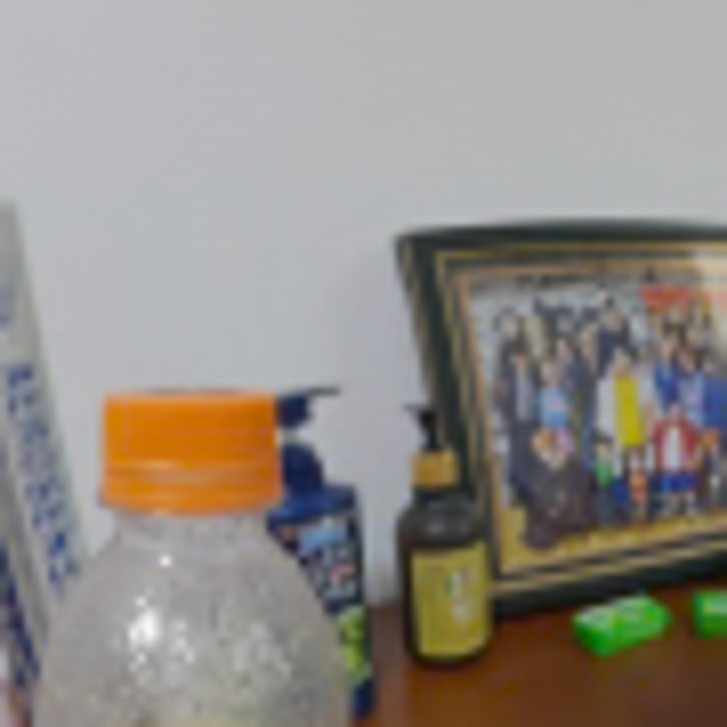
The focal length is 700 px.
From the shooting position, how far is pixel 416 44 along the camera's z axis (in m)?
0.678

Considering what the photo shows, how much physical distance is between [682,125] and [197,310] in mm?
600

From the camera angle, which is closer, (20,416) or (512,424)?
(20,416)

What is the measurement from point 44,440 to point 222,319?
11.59 inches

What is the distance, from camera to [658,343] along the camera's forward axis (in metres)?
0.669

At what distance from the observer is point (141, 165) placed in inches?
24.88

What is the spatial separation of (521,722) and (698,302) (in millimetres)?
465

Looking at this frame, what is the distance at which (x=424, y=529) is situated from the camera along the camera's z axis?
1.740 ft

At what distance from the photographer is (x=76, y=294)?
62.4 cm

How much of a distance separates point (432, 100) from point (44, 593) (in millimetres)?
575

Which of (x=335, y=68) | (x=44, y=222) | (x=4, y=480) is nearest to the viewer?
(x=4, y=480)

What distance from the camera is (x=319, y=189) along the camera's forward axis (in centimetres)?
66.1

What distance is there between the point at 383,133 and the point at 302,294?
0.184 m

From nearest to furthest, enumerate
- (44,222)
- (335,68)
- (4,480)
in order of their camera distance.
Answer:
(4,480), (44,222), (335,68)

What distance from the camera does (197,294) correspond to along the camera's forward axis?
2.109 feet

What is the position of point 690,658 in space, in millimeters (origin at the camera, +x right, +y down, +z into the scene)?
(284, 215, 504)

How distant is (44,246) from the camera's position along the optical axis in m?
0.617

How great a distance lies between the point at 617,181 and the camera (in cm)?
71.4

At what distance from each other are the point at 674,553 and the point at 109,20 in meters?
0.756

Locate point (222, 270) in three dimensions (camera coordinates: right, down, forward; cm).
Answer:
(-12.6, -8.9, 64.6)

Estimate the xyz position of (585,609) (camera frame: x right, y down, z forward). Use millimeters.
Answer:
(219, 215, 619)

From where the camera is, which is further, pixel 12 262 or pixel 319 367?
pixel 319 367

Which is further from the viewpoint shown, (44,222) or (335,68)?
(335,68)
